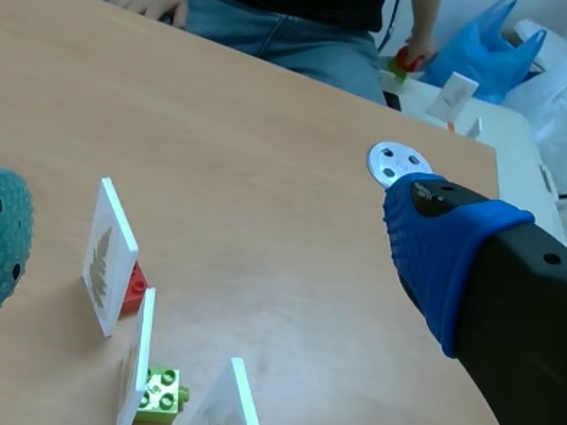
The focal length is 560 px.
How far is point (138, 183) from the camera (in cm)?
51.4
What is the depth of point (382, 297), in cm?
50.7
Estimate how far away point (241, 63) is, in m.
0.68
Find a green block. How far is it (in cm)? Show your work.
Pixel: (164, 397)
Edges: (157, 423), (172, 369)
Span in the image = sqrt((172 - 157)^2 + (423 - 369)^2) = 56 px
Real span: about 3.6 cm
Depth = focal length * real span / span in the image = 560 * 3.6 / 56 = 36.0 cm
